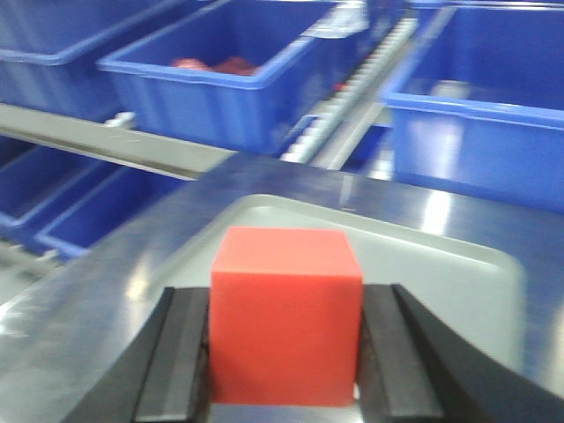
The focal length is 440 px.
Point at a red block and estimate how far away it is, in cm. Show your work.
Location: (284, 312)
Endpoints: (209, 323), (360, 328)
Size in pixels = √((360 − 209)² + (328 − 323)²) = 151 px
True size ≈ 3.5 cm
Distance from the camera = focal length × true size ÷ size in pixels = 440 × 3.5 ÷ 151 = 10.2 cm
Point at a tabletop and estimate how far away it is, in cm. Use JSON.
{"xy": [115, 292], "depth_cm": 47.7}
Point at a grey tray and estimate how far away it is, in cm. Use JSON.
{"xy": [441, 256], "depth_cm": 47.7}
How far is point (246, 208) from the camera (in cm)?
56.8
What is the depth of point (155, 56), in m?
0.907
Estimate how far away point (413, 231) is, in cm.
50.0
